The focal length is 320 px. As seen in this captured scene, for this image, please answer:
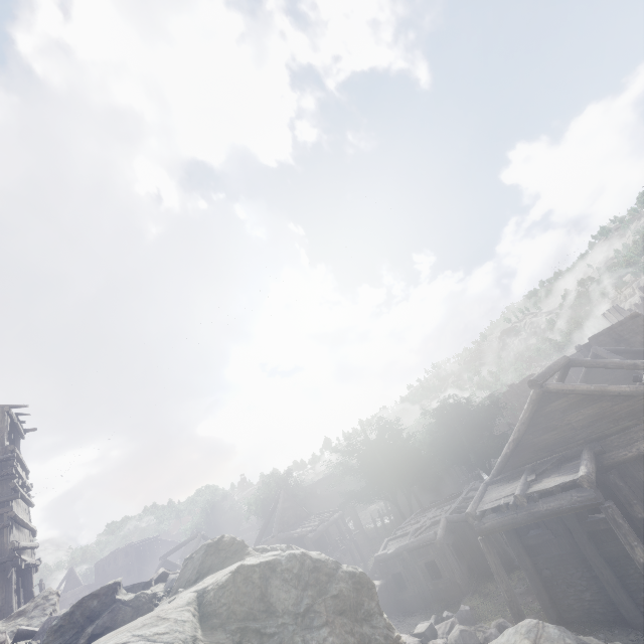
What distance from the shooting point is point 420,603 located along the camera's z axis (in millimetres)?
17984

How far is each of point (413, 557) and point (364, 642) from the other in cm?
1685

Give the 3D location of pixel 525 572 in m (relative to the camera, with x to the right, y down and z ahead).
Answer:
(8.06, 9.89, 12.73)

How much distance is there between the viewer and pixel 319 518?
28703 millimetres

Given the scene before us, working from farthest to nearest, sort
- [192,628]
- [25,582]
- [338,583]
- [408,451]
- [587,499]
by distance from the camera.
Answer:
[408,451], [25,582], [587,499], [338,583], [192,628]

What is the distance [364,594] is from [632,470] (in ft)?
35.9

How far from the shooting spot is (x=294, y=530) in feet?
87.5

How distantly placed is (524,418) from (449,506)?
546 inches

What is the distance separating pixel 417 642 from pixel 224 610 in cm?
1189

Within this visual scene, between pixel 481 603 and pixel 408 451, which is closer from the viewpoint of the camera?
pixel 481 603

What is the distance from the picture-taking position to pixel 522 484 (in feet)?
39.4

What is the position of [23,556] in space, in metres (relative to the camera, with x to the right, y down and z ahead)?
(-10.51, 8.28, 11.34)

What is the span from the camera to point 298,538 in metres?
27.4

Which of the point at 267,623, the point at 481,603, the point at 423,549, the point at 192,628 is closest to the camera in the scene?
the point at 192,628

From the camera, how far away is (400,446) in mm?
37562

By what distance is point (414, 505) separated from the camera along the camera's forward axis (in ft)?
139

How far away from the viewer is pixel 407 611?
1783 centimetres

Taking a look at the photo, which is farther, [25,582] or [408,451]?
[408,451]

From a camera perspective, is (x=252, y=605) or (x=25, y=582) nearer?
(x=252, y=605)

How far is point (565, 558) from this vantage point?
39.4 feet

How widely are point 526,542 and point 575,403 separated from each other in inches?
238

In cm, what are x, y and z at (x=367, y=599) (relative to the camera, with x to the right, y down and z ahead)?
(83, 503, 584)

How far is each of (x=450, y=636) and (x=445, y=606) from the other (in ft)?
21.5
